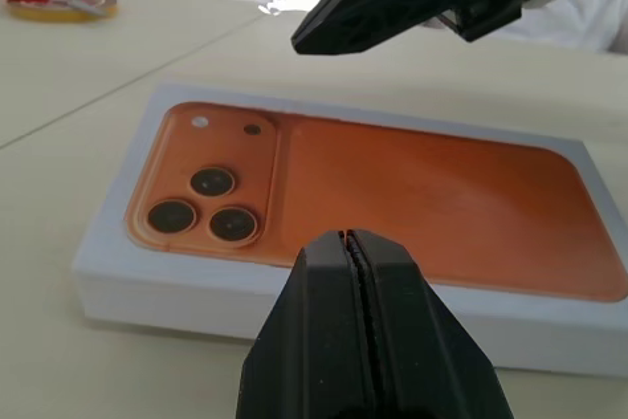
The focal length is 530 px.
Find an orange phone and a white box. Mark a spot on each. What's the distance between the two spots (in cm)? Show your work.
Orange phone: pixel (241, 184), depth ≈ 17.5 cm
White box: pixel (127, 281), depth ≈ 15.0 cm
Difference across the image ≈ 4.2 cm
Depth difference = 17.5 - 15.0 = 2.5 cm
Total distance = √(difference across the image² + depth difference²) = √(4.2² + 2.5²) = 4.9 cm
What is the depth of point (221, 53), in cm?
45.1
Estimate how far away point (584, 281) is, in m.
0.164
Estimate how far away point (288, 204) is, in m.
0.169
